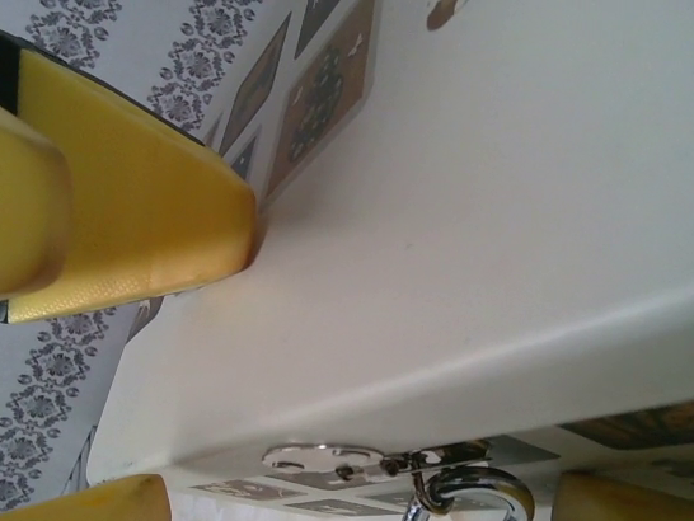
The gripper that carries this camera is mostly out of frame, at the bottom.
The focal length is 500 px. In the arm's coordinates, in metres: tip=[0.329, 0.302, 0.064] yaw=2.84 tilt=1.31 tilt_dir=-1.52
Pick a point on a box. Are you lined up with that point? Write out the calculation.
Box: pixel (524, 229)
Going straight down, the gripper lands at: (362, 499)
Error right in the picture ~ 0.061 m
Error up in the picture ~ 0.000 m
Picture right, in the arm's axes = (cos(yaw), sin(yaw)) = (cos(2.84), sin(2.84)) = (-0.955, 0.297)
Picture up, in the arm's axes = (-sin(yaw), cos(yaw)) = (-0.297, -0.955)
Move = error right * picture right + error up * picture up = 0.061 * (-0.955, 0.297) + 0.000 * (-0.297, -0.955) = (-0.058, 0.018) m
New position = tip + move = (0.329, 0.302) + (-0.058, 0.018) = (0.271, 0.320) m
Distance to move = sqrt((-0.058)**2 + 0.018**2) = 0.061 m
Lined up (within 0.02 m)? 0.061 >= 0.02, so no
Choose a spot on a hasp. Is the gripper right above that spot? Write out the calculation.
Hasp: pixel (333, 455)
Going straight down, the gripper lands at: (362, 499)
Error right in the picture ~ 0.020 m (measured parallel to the ground, though from here the point appears left of the landing spot)
Error up in the picture ~ -0.003 m
Picture right, in the arm's axes = (cos(yaw), sin(yaw)) = (cos(2.84), sin(2.84)) = (-0.955, 0.297)
Picture up, in the arm's axes = (-sin(yaw), cos(yaw)) = (-0.297, -0.955)
Move = error right * picture right + error up * picture up = 0.020 * (-0.955, 0.297) + (-0.003) * (-0.297, -0.955) = (-0.018, 0.009) m
New position = tip + move = (0.329, 0.302) + (-0.018, 0.009) = (0.311, 0.311) m
Distance to move = sqrt((-0.018)**2 + 0.009**2) = 0.02012 m
Lined up (within 0.02 m)? 0.02012 >= 0.02, so no
